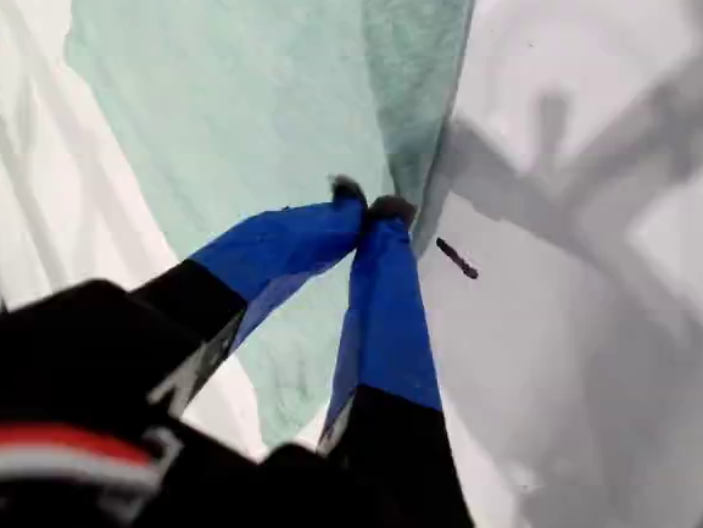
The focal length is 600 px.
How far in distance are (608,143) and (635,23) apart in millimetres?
25

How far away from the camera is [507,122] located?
15.1 cm

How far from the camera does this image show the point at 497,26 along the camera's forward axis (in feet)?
0.490

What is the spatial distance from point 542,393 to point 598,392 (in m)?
0.016

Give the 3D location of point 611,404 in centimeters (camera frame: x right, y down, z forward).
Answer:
(6.5, 3.5, 14.9)

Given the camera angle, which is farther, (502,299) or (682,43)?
(502,299)

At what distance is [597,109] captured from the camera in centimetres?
13.4

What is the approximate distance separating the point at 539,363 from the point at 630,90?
0.072 metres

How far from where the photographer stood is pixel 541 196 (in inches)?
5.85

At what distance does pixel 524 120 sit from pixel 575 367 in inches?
2.52

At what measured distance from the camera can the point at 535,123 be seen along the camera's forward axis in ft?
0.478

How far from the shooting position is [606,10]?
0.424 ft

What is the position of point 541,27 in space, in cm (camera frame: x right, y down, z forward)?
(4.4, -5.5, 14.1)

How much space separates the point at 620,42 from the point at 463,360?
0.312ft

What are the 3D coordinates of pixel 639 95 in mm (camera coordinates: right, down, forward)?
(61, -36, 127)

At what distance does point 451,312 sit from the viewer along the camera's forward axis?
0.585ft

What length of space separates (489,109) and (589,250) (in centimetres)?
4.4

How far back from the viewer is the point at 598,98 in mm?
134

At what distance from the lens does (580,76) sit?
13.6cm
